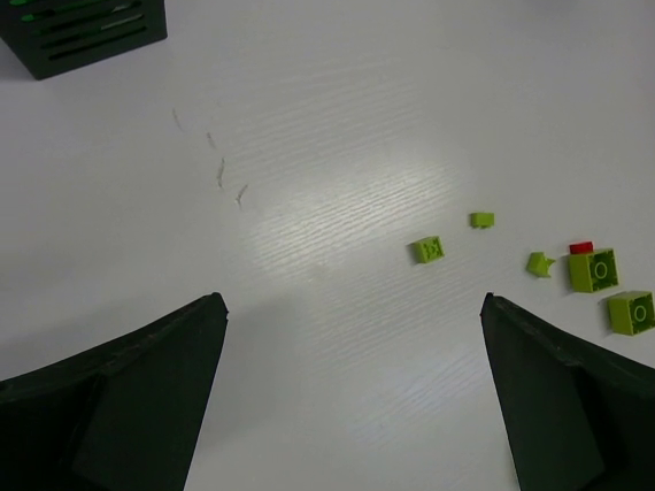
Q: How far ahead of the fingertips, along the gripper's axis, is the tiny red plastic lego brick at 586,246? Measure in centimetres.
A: 16.3 centimetres
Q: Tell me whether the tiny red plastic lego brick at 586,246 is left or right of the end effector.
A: right
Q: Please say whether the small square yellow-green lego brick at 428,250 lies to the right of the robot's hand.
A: yes
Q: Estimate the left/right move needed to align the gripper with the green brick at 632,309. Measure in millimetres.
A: right by 230 millimetres
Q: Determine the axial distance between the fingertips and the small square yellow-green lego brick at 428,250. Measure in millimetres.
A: 123 millimetres
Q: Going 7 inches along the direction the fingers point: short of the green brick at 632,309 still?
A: no
